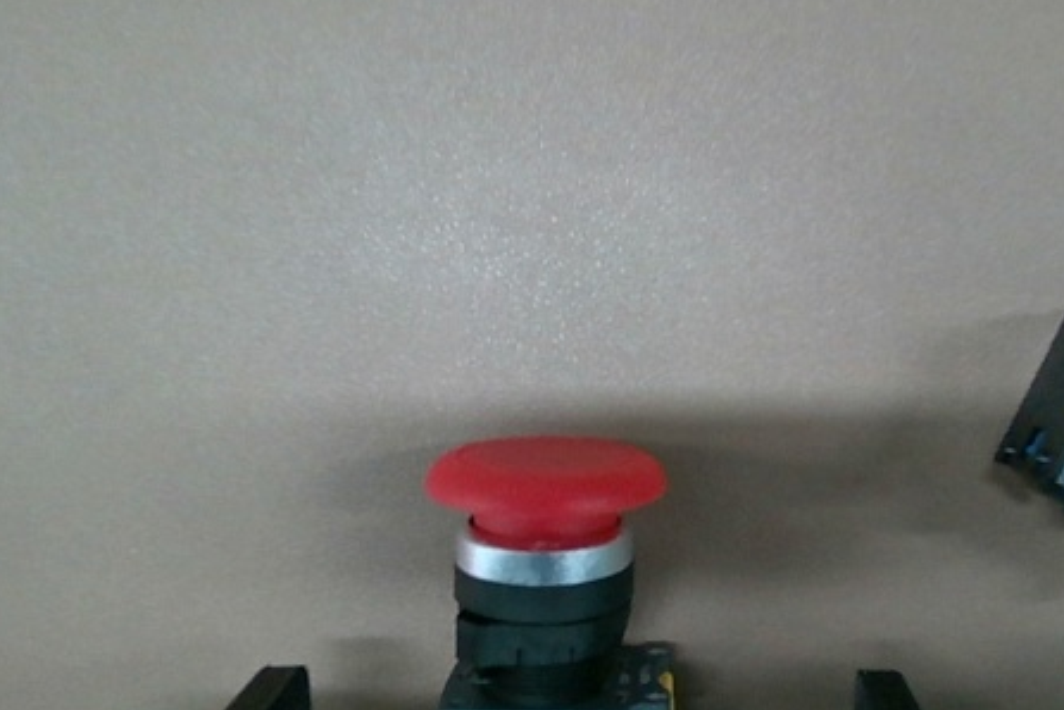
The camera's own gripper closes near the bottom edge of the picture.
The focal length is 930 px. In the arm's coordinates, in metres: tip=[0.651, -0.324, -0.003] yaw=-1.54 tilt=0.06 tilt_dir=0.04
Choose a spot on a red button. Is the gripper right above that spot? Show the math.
Red button: at (541, 582)
Going straight down, the gripper lands at: (585, 690)
Error right in the image ≈ -0.004 m
Error up in the image ≈ 0.025 m
Image right, in the arm's axes = (cos(yaw), sin(yaw)) = (cos(-1.54), sin(-1.54)) = (0.031, -1.000)
Image up, in the arm's axes = (-sin(yaw), cos(yaw)) = (1.000, 0.031)
Move = error right · image right + error up · image up = -0.004 · (0.031, -1.000) + 0.025 · (1.000, 0.031) = (0.025, 0.005) m
Goal = tip + move = (0.651, -0.324) + (0.025, 0.005) = (0.676, -0.319) m
Distance to move = √(0.025² + 0.005²) = 0.025 m
Lined up (within 0.02 m)? 0.025 ≥ 0.02, so no
